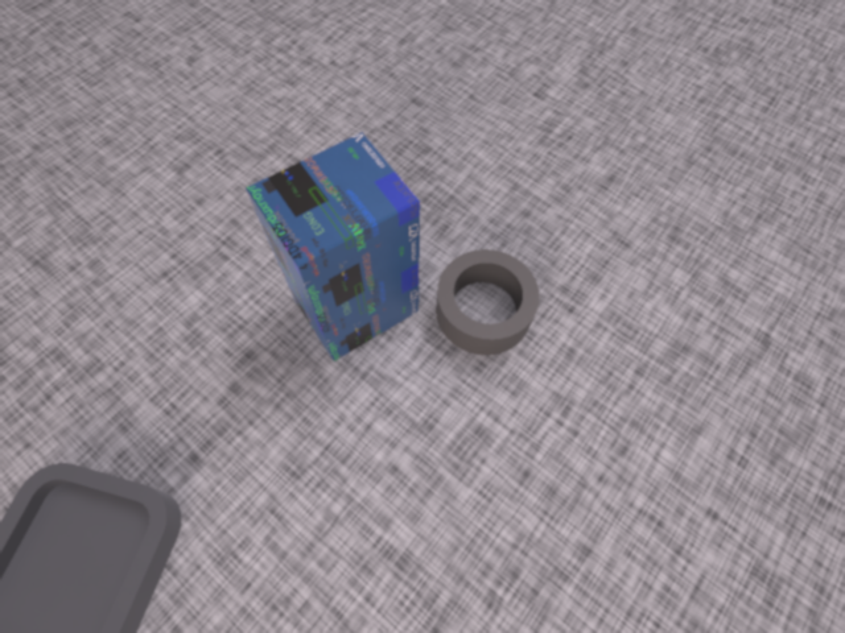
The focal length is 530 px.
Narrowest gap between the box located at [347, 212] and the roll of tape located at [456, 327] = 0.008 meters
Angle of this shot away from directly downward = 26 degrees
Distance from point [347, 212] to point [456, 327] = 0.080 meters
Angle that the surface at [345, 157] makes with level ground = 0 degrees
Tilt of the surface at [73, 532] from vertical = 90 degrees
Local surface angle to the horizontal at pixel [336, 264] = 90 degrees
